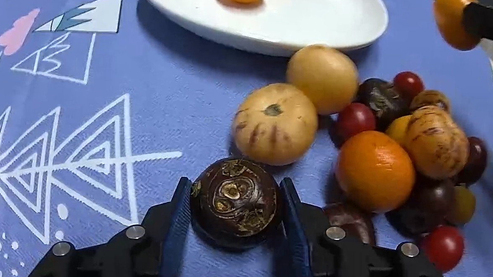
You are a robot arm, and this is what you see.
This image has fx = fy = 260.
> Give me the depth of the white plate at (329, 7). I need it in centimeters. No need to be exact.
25
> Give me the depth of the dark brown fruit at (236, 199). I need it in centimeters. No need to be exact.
10
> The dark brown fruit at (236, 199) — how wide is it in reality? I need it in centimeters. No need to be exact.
4
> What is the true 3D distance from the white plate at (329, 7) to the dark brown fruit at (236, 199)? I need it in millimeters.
240
